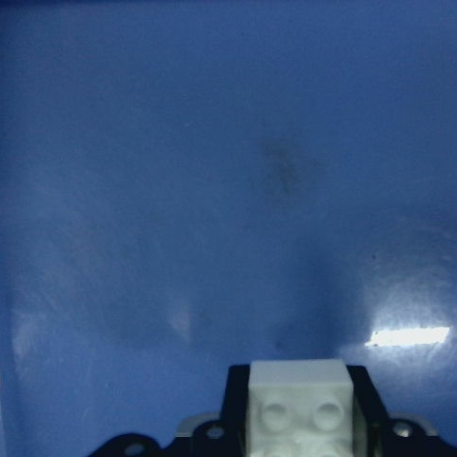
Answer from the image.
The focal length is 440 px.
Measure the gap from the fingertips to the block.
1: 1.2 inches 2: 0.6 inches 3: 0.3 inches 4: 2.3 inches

1

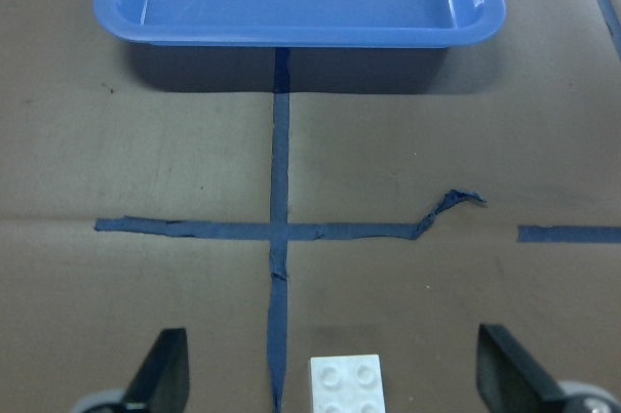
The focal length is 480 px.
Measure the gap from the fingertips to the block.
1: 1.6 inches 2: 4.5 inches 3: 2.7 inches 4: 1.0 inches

3

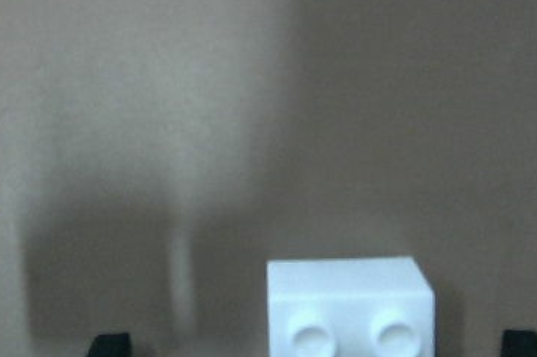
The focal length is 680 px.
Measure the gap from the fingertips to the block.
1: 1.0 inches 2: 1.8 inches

1

